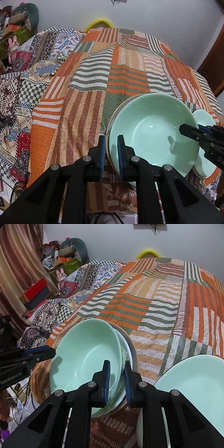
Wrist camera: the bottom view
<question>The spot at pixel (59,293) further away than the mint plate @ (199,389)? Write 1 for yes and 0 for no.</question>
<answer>1</answer>
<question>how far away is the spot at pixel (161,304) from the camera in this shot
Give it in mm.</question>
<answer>247</answer>
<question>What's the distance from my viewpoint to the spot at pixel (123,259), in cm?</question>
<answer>121.8</answer>
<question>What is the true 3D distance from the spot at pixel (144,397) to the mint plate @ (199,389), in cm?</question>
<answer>12.9</answer>
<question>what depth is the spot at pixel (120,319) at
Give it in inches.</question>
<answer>9.8</answer>
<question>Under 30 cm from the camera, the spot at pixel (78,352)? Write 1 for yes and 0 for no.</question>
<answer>1</answer>
